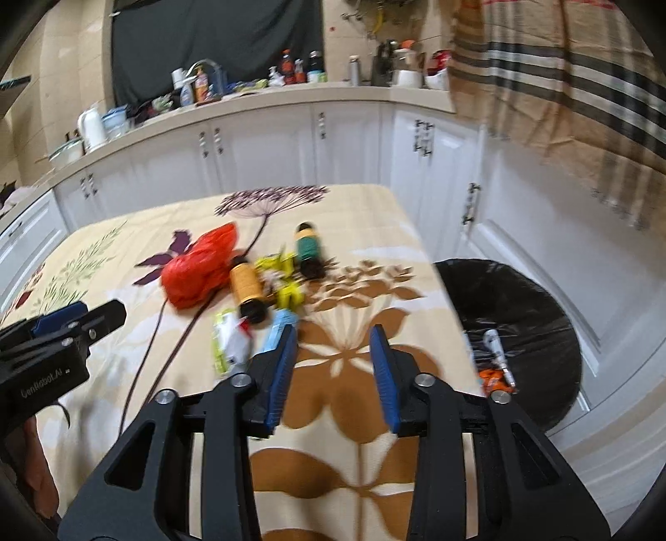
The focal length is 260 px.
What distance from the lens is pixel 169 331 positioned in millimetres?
181

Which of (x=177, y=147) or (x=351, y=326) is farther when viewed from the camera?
(x=177, y=147)

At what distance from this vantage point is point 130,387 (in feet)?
0.447

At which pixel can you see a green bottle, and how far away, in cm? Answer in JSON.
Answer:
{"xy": [308, 250], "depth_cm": 22.1}

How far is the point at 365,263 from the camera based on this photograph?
238 millimetres

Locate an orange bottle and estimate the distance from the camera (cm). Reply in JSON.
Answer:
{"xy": [247, 287], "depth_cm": 18.8}

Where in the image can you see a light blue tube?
(280,329)

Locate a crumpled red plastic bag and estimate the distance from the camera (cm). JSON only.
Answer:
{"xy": [198, 266], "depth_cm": 19.3}

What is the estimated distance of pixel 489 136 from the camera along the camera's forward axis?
46.0 centimetres

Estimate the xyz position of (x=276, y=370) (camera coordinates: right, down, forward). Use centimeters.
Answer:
(-2.1, 3.7, 8.5)

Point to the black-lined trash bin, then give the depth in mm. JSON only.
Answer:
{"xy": [520, 333], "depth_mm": 309}

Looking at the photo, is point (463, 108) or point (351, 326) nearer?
point (351, 326)

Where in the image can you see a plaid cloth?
[562, 83]

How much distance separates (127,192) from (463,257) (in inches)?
57.95

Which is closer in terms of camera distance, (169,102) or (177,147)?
(177,147)

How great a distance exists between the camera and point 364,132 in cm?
100.2

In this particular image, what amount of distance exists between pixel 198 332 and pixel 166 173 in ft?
3.664

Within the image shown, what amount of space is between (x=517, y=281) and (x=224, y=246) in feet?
1.312

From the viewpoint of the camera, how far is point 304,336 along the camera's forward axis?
0.586ft

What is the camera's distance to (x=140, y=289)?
0.222 m

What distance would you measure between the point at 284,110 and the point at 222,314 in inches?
39.11

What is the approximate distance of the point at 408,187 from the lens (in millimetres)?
983

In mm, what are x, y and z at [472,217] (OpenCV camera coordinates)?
(366, -135, 601)
